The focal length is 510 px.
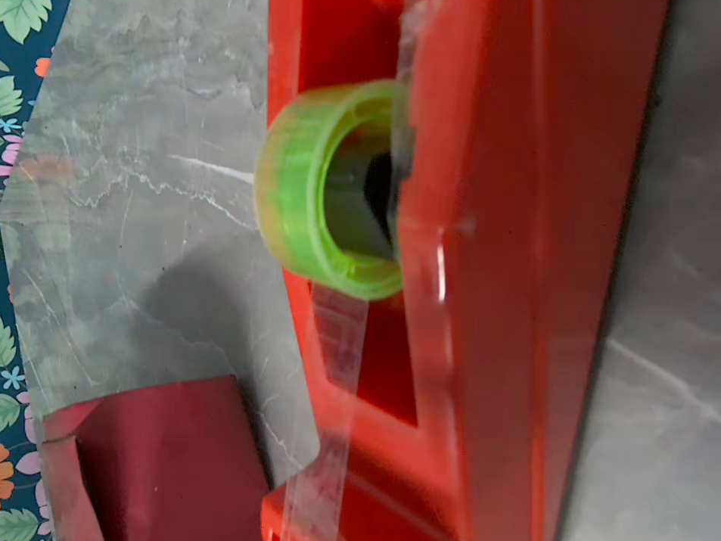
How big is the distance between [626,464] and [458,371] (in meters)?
0.064

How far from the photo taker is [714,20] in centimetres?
11.9

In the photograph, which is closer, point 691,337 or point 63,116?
point 691,337

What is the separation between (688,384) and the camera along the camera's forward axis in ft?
0.403

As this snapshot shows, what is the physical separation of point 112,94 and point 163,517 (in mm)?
279

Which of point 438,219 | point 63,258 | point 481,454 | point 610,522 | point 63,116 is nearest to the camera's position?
point 438,219

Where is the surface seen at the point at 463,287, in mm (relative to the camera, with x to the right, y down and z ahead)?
(17, 3, 92)

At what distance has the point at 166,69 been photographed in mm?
289

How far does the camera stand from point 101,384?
16.47 inches

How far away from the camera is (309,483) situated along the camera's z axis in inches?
4.59

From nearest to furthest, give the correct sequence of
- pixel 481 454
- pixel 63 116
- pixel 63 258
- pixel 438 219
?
1. pixel 438 219
2. pixel 481 454
3. pixel 63 116
4. pixel 63 258

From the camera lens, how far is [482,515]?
0.114 m

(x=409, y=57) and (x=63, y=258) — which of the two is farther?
(x=63, y=258)

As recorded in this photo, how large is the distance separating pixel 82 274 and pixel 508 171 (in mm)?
437

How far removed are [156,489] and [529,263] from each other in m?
0.173

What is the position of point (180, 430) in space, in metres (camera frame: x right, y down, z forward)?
(-0.078, 0.065, 0.206)

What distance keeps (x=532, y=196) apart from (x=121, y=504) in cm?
18.9

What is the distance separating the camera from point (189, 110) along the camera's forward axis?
27.2cm

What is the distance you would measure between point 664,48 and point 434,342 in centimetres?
8.2

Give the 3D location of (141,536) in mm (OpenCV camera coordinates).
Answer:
(-89, 102, 188)

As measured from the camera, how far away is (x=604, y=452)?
135 mm

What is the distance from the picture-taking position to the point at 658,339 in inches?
4.99

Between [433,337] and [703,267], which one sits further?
[703,267]
